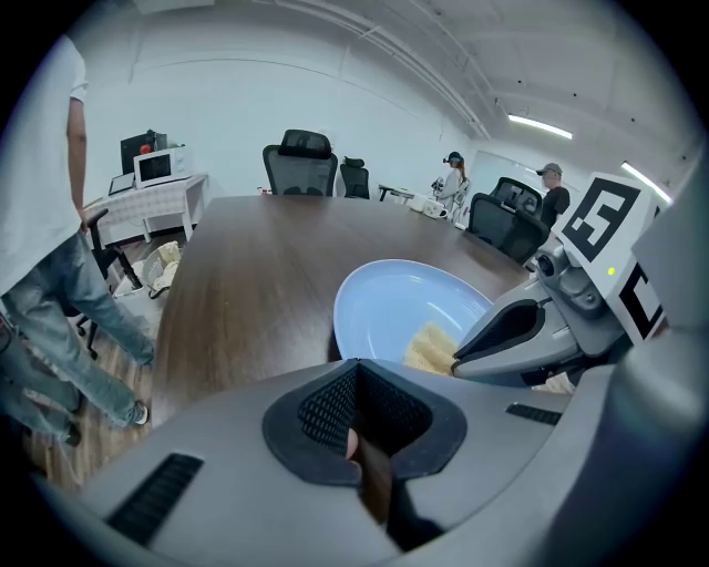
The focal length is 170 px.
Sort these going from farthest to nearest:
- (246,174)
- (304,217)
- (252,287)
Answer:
(246,174) > (304,217) > (252,287)

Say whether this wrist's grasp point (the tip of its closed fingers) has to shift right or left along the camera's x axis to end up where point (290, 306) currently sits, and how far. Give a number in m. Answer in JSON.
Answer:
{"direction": "left", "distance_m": 0.086}

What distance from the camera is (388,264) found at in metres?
0.251

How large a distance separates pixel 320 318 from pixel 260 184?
281.9 centimetres

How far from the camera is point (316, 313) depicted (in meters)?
0.189

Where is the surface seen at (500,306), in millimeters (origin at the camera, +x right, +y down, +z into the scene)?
(137, 26, 131)

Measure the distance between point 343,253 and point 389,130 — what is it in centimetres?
383.0

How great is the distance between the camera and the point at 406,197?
2952mm

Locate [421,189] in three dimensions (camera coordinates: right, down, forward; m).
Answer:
(1.613, -2.254, 3.776)

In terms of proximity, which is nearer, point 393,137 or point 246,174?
point 246,174

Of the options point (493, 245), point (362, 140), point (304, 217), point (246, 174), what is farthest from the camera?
point (362, 140)

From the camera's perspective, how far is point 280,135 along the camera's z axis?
6.246 ft

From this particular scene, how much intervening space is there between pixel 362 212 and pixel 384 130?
3397mm

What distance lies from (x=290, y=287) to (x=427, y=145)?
4.786 m

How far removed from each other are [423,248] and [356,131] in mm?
3243

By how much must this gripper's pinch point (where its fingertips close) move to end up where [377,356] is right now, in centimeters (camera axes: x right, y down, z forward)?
(1.2, 2.3, 4.7)

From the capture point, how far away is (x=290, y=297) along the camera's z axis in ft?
0.655

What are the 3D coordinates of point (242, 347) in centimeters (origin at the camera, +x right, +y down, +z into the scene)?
(-10.8, 6.4, 13.3)

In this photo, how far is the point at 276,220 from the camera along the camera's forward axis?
0.385 meters

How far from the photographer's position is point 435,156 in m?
3.505

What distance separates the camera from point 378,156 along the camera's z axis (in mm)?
2887

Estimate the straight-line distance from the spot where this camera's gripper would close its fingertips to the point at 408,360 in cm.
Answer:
4.6

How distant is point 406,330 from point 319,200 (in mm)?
618

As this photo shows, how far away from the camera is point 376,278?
0.776 feet

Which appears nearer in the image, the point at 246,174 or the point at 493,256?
the point at 493,256

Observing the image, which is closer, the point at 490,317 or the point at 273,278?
the point at 490,317

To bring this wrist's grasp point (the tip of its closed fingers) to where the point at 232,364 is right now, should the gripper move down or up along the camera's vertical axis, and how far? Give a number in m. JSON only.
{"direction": "down", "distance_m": 0.022}
